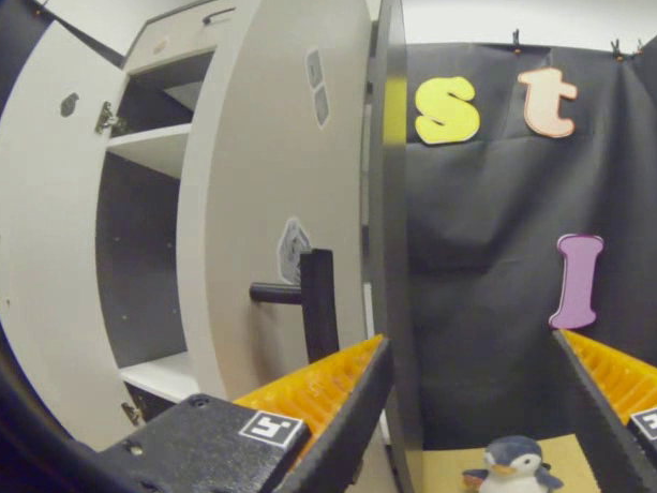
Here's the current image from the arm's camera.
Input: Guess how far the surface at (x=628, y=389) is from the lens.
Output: 70 mm
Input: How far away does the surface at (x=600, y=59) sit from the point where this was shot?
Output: 676 mm
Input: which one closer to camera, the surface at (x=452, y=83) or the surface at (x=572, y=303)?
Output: the surface at (x=572, y=303)
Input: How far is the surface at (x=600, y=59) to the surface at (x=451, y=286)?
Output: 960 mm
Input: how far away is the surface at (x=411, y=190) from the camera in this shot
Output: 846 mm
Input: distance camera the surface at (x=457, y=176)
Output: 811 mm
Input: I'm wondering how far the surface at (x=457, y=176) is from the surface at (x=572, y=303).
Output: 489 mm
